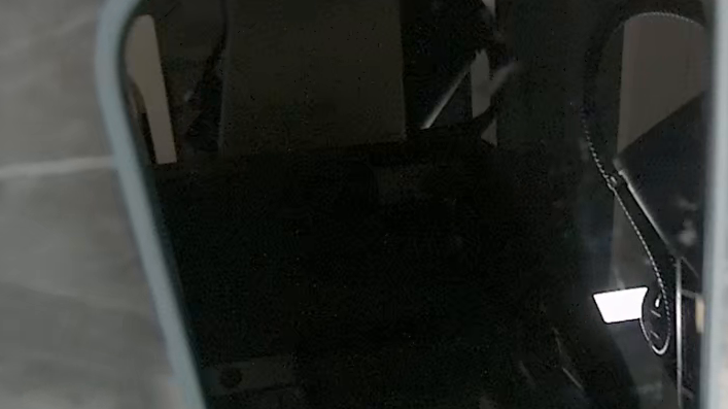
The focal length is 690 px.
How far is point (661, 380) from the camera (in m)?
0.11
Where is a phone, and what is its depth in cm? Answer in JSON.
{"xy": [415, 104], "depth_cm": 9.1}
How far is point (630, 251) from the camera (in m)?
0.10
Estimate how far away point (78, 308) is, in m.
0.09
